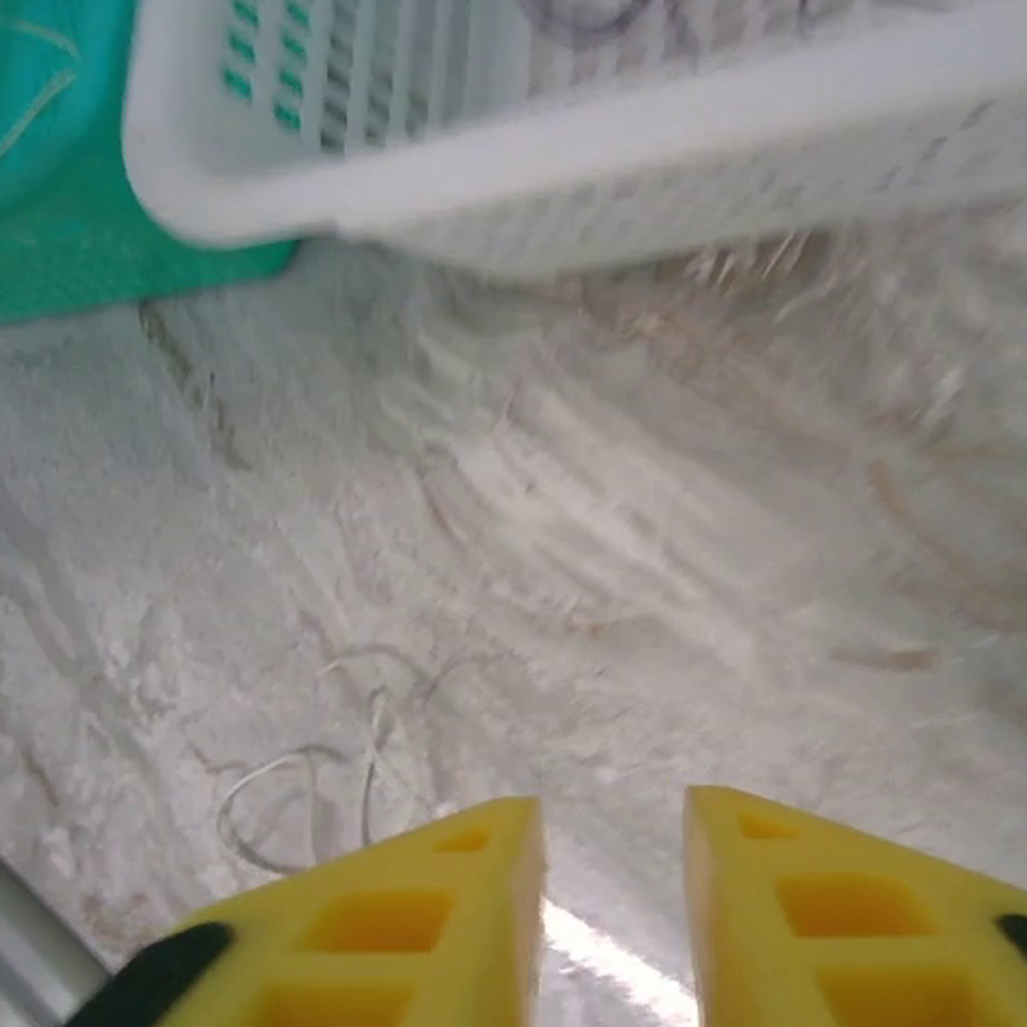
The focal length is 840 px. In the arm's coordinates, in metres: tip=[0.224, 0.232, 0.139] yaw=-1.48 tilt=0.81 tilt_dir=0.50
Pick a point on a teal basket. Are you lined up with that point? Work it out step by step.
Teal basket: pixel (33, 225)
Spot straight below the gripper: (805, 788)
Offset right in the image ≈ -0.170 m
Offset up in the image ≈ 0.144 m
Image right, in the arm's axes = (cos(yaw), sin(yaw)) = (cos(-1.48), sin(-1.48)) = (0.091, -0.996)
Image up, in the arm's axes = (-sin(yaw), cos(yaw)) = (0.996, 0.091)
Move = offset right * image right + offset up * image up = -0.170 * (0.091, -0.996) + 0.144 * (0.996, 0.091) = (0.128, 0.182) m
Goal = tip + move = (0.224, 0.232) + (0.128, 0.182) = (0.352, 0.414) m
Distance to move = sqrt(0.128^2 + 0.182^2) = 0.223 m
Lined up (within 0.02 m)? 0.223 >= 0.02, so no
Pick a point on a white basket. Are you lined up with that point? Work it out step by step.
White basket: pixel (495, 138)
Spot straight below the gripper: (805, 788)
Offset right in the image ≈ -0.025 m
Offset up in the image ≈ 0.112 m
Image right, in the arm's axes = (cos(yaw), sin(yaw)) = (cos(-1.48), sin(-1.48)) = (0.091, -0.996)
Image up, in the arm's axes = (-sin(yaw), cos(yaw)) = (0.996, 0.091)
Move = offset right * image right + offset up * image up = -0.025 * (0.091, -0.996) + 0.112 * (0.996, 0.091) = (0.109, 0.035) m
Goal = tip + move = (0.224, 0.232) + (0.109, 0.035) = (0.333, 0.267) m
Distance to move = sqrt(0.109^2 + 0.035^2) = 0.114 m
Lined up (within 0.02 m)? 0.114 >= 0.02, so no
